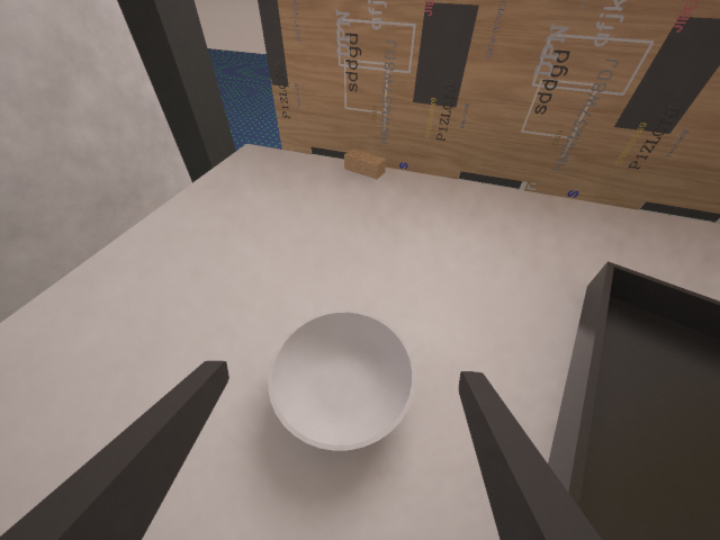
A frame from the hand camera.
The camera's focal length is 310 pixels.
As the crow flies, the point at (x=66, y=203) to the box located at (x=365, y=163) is 47cm.
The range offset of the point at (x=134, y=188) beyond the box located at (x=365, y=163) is 9cm.
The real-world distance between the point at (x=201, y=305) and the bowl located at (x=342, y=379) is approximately 16cm.
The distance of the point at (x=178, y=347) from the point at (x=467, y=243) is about 33cm.
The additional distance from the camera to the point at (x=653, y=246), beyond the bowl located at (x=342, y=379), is 13cm.
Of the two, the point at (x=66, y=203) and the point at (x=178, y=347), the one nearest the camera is the point at (x=178, y=347).
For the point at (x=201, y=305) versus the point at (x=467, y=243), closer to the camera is the point at (x=201, y=305).
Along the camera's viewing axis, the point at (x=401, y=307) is 31cm out.
